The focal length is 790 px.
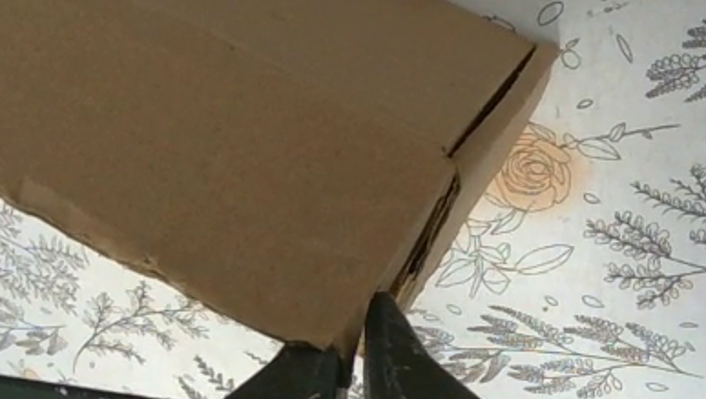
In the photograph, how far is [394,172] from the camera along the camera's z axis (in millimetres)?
136

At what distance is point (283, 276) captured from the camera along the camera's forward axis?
0.406 ft

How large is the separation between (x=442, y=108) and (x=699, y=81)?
0.299 ft

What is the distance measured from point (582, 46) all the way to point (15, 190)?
151 mm

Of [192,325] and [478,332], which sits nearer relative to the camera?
[478,332]

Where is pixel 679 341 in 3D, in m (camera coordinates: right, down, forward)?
(0.102, 0.045, 0.244)

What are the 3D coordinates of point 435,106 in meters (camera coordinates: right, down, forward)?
(0.016, -0.018, 0.154)

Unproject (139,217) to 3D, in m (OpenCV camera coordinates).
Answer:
(-0.034, 0.003, 0.127)

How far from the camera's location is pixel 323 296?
12.2 cm

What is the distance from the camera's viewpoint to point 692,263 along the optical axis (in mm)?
231

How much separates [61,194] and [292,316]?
0.044 metres

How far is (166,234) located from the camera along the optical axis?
12.6 centimetres

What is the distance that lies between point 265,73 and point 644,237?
140mm

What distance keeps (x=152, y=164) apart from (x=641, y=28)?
13.8 cm

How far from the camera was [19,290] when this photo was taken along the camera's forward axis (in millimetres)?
375

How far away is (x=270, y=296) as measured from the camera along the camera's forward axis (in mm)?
122

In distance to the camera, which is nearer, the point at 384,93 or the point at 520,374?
the point at 384,93

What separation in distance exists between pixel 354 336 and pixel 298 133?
37 mm

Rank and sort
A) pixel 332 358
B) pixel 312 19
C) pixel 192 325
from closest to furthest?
pixel 332 358
pixel 312 19
pixel 192 325

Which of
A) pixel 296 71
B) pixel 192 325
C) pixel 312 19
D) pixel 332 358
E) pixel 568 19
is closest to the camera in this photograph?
pixel 332 358

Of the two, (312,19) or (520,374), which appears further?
(520,374)

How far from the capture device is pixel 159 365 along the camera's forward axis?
1.171ft

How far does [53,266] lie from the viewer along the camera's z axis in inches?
13.97
